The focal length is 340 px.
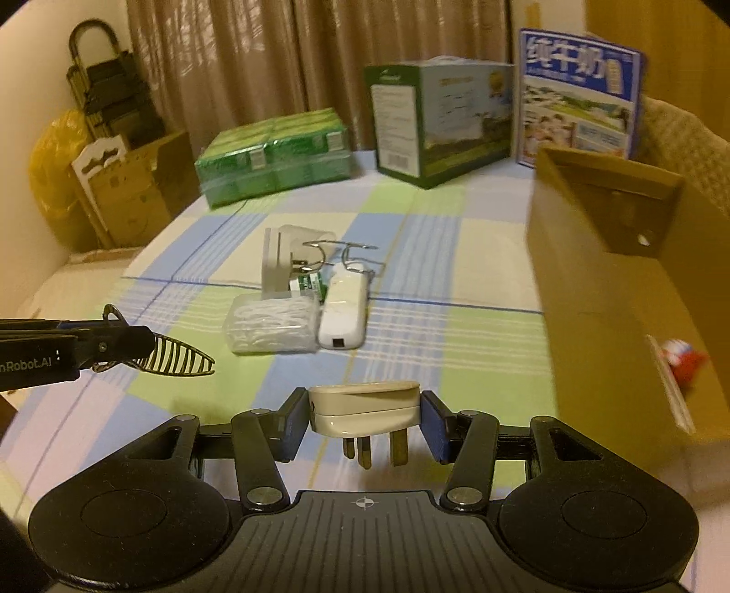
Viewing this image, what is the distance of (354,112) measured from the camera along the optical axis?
4.288ft

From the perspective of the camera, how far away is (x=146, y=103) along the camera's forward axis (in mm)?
1378

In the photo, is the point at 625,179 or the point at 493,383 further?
the point at 625,179

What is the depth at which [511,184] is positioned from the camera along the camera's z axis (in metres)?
0.507

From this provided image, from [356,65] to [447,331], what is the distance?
4.531 feet

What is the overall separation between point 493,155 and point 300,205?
14.91 inches

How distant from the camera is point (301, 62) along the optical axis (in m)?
1.164

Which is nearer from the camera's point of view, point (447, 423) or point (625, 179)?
point (447, 423)

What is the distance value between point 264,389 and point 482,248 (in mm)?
288

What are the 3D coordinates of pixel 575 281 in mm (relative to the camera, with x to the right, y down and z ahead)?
(145, -24, 201)

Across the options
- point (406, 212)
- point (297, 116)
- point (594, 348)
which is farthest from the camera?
point (297, 116)

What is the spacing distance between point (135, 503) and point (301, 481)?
0.185 m

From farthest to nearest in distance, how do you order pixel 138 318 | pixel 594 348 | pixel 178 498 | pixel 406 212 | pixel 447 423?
pixel 406 212, pixel 138 318, pixel 594 348, pixel 447 423, pixel 178 498

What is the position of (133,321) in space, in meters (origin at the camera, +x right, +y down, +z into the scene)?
(-0.291, 0.007, 0.363)

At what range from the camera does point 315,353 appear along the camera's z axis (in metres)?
0.299

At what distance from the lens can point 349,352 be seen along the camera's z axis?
29.7cm

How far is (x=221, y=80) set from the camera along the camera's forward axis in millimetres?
1274

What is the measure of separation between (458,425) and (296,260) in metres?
0.275

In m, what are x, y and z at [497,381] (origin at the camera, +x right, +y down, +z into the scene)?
(0.106, 0.052, 0.255)

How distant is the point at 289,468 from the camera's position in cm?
22.1

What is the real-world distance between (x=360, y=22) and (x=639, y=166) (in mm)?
1358

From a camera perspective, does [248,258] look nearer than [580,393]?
No

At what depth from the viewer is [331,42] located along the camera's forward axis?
109.1 cm
